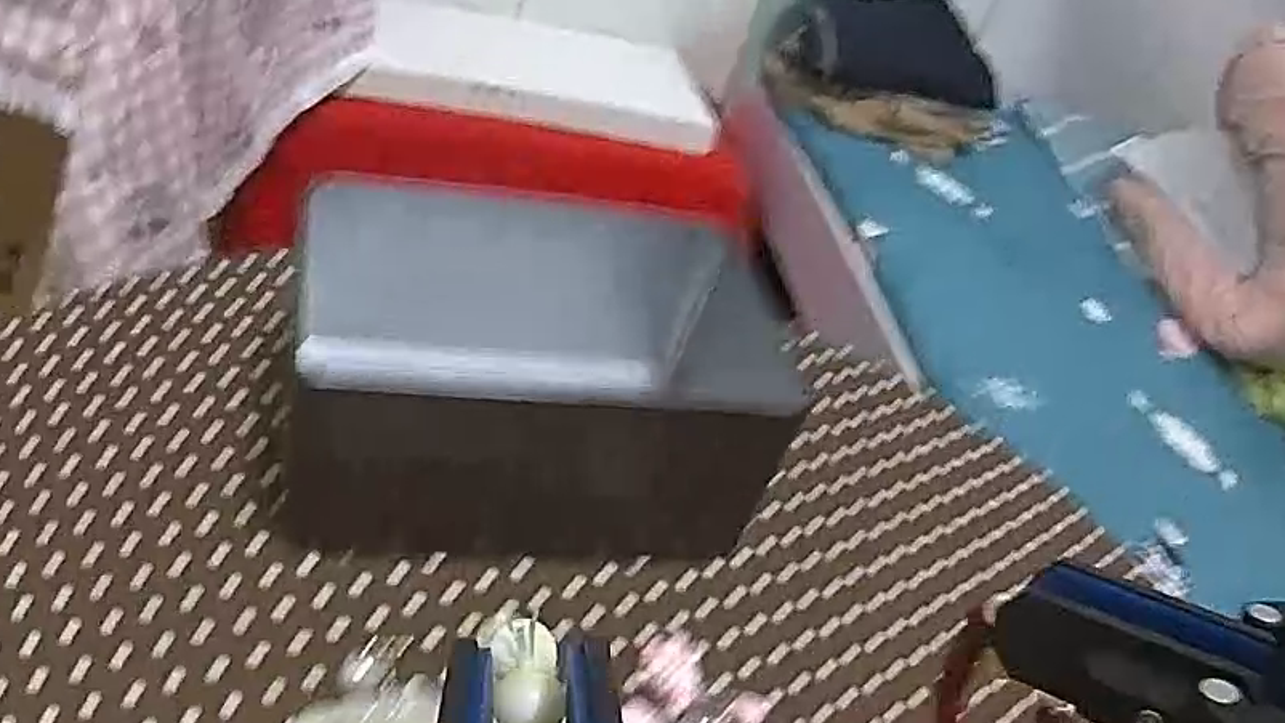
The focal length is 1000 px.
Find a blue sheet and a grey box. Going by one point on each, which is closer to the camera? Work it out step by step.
Blue sheet: at (1026, 305), depth: about 113.4 cm
Grey box: at (510, 377), depth: about 25.0 cm
Comparison: 25.0 < 113.4
Closer to the camera: grey box
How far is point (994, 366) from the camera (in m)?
1.008
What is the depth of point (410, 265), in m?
0.278
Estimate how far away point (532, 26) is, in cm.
151.3
